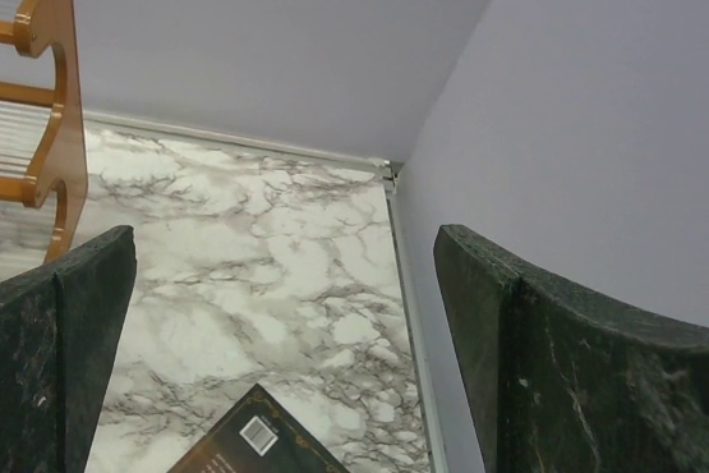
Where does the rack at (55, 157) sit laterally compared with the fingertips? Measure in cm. left 23.0 cm
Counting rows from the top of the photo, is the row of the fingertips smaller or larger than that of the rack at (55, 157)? larger
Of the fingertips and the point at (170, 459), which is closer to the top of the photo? the fingertips
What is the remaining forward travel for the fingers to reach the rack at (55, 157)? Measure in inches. 9.3 in
